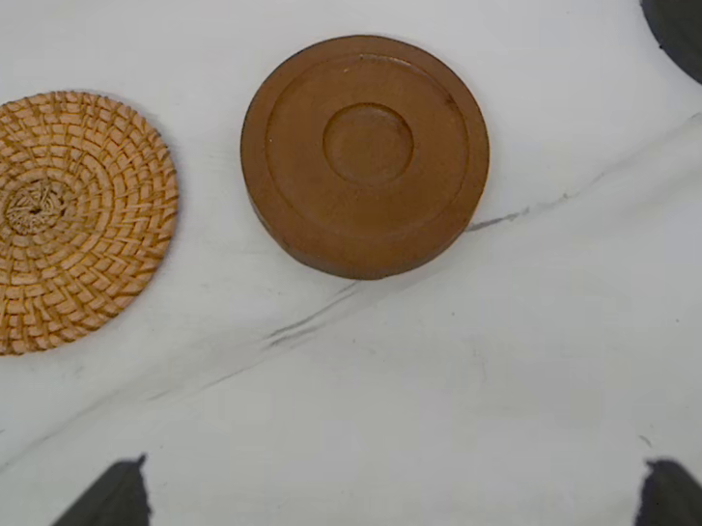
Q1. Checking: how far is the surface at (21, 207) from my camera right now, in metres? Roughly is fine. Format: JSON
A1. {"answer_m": 0.27}

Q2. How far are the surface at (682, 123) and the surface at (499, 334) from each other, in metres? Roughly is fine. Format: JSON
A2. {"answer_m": 0.14}

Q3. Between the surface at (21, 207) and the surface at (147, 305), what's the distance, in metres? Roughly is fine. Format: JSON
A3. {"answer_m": 0.07}

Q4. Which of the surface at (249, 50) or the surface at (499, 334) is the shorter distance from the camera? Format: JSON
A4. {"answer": "surface at (499, 334)"}

